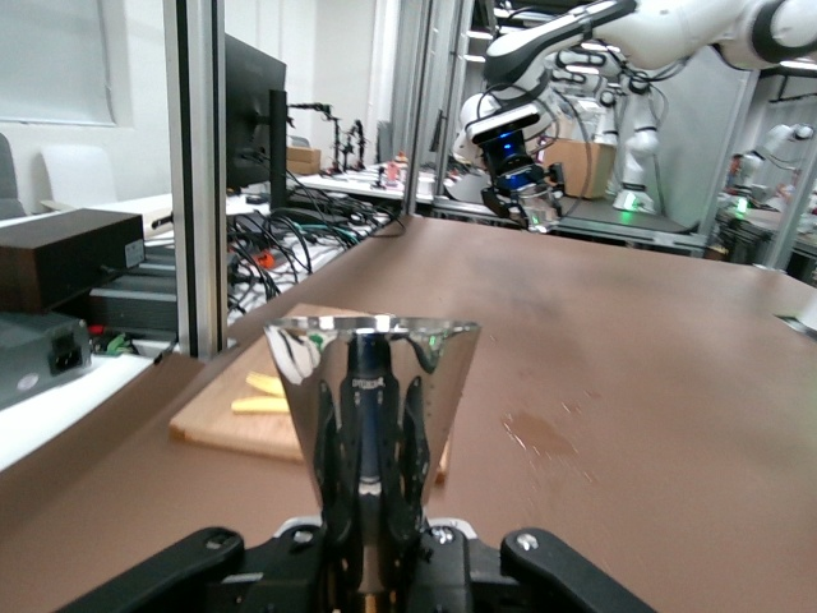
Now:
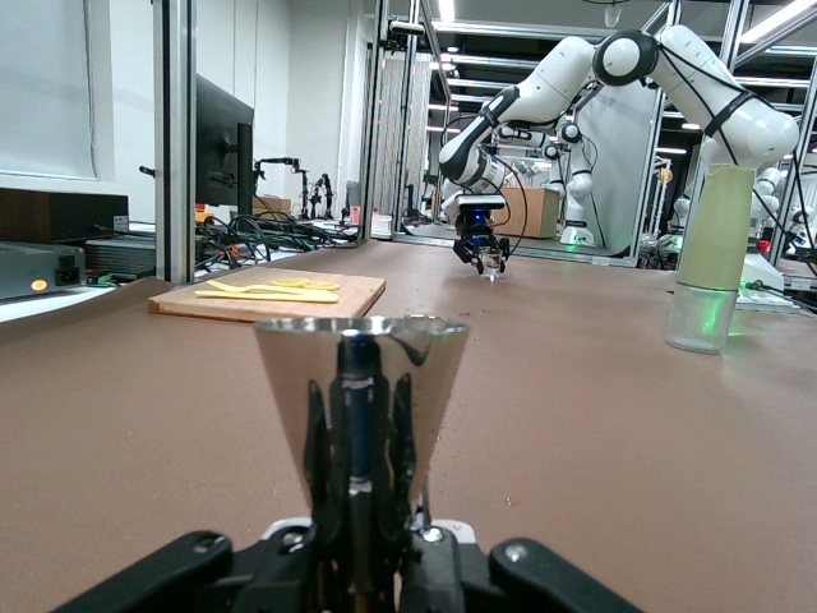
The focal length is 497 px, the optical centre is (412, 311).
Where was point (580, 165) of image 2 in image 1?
[645, 120]
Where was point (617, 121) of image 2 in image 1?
[693, 69]
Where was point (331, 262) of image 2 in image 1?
[381, 271]
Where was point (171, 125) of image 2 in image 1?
[193, 157]
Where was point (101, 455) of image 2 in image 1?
out of view
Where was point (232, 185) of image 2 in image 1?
[264, 161]
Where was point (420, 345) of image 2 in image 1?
moved
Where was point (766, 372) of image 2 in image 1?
out of view
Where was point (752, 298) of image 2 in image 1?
out of view
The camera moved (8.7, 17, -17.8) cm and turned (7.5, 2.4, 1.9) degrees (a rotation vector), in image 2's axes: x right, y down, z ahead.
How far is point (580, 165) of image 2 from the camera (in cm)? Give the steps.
Same point in image 1: (645, 120)
Lens distortion: small
Corrected for the turn = (645, 120) rotated by (-7.5, -2.4, -1.9) degrees = (606, 187)
Disparity in x = 606 - 580 = 26 px
Pixels from centre = 606 - 412 = 194 px
Depth = (focal length * move right - pixels from centre * move ahead) / disparity = (497 * 8.7 - 194 * (-17.8)) / 26 = (4323.9 - (-3453.2)) / 26 = 7777.1 / 26 = 299.1 cm
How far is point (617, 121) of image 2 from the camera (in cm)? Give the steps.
Same point in image 1: (693, 69)
Lens distortion: small
Corrected for the turn = (693, 69) rotated by (-7.5, -2.4, -1.9) degrees = (646, 141)
Disparity in x = 646 - 617 = 29 px
Pixels from centre = 646 - 412 = 234 px
Depth = (focal length * move right - pixels from centre * move ahead) / disparity = (497 * 8.7 - 234 * (-17.8)) / 29 = (4323.9 - (-4165.2)) / 29 = 8489.1 / 29 = 292.7 cm
